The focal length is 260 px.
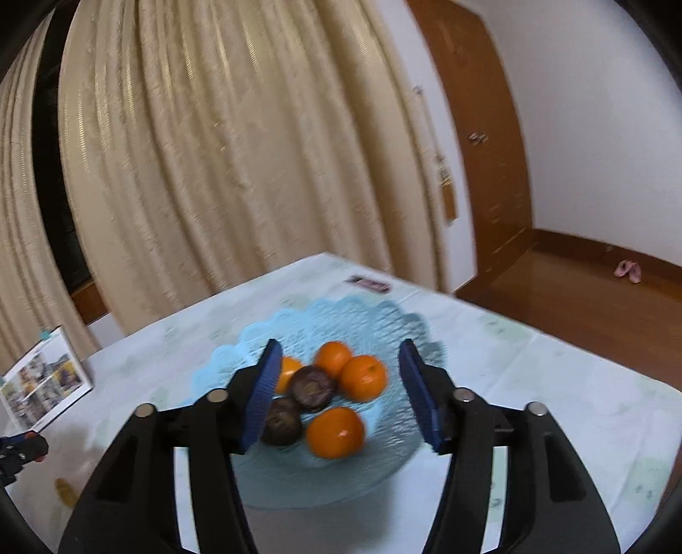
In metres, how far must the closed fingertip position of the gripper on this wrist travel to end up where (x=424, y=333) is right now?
0.09

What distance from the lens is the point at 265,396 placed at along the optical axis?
9.1cm

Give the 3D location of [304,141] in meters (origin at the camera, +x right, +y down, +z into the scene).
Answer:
(-0.099, -0.411, 0.700)

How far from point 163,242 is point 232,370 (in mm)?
598

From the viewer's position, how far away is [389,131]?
2.554ft

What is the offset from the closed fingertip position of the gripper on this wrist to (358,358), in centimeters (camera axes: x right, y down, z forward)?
(1.5, 2.8, 7.8)

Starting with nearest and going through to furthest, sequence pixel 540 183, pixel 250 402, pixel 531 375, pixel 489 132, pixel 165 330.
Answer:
pixel 250 402, pixel 531 375, pixel 165 330, pixel 489 132, pixel 540 183

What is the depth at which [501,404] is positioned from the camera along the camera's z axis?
0.507ft

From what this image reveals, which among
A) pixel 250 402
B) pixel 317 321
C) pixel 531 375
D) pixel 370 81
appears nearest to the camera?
pixel 250 402

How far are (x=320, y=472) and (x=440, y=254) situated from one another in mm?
953

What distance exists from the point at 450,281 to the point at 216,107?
1.06 meters

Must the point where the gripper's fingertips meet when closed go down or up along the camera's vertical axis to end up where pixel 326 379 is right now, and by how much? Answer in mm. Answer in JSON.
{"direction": "down", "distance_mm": 45}

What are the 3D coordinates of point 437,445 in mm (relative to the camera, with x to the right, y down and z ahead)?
(29, 48, 61)

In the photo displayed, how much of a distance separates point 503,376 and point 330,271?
0.38 metres

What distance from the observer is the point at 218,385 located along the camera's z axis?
0.21 metres

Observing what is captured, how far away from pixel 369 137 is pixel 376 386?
83.9cm

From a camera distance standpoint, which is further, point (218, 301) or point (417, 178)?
point (417, 178)

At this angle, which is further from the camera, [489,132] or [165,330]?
[489,132]

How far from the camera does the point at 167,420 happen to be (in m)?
0.07

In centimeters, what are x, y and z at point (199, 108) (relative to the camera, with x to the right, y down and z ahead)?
(-40.5, -49.7, 56.4)

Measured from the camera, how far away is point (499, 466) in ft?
0.37

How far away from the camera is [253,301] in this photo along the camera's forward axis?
1.540 ft

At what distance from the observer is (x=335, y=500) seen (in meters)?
0.09

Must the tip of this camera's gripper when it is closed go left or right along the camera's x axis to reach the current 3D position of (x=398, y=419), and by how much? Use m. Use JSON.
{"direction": "right", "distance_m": 0.043}

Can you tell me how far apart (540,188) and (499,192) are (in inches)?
25.31

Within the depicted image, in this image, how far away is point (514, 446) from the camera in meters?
0.06
